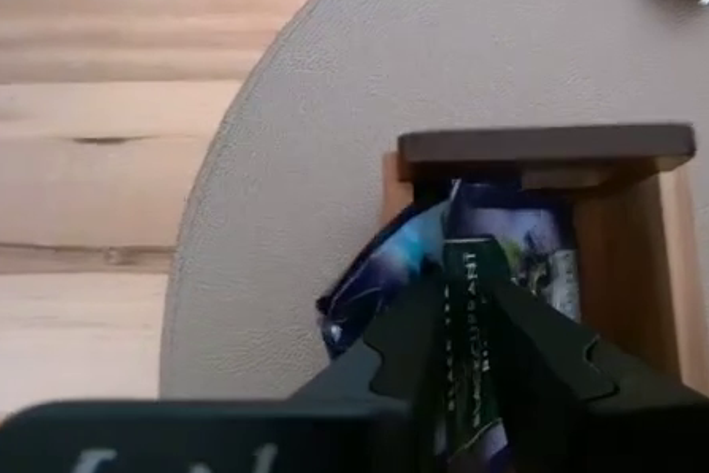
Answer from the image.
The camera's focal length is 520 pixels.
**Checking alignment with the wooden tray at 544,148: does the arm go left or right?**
right

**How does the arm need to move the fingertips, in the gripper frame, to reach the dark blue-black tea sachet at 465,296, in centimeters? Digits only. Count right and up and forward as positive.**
(-0.1, +0.5, -0.6)

